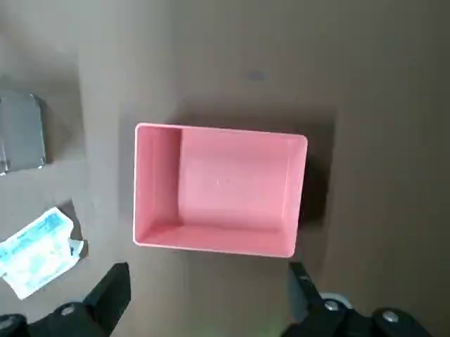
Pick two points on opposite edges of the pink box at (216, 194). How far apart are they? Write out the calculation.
Physical size ≈ 25.8 cm
Endpoints: (212, 250), (222, 129)
Apparent size = √((222 - 212)² + (250 - 129)²) = 121 px
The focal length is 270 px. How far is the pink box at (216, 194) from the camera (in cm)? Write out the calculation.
Distance from the camera = focal length · physical size / apparent size = 270 · 25.8 / 121 = 57.6 cm
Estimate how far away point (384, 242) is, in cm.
62.9
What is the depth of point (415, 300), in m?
0.647
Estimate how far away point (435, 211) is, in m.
0.614
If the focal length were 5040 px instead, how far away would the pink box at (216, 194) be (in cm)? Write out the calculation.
Distance from the camera = focal length · physical size / apparent size = 5040 · 25.8 / 121 = 1074.6 cm
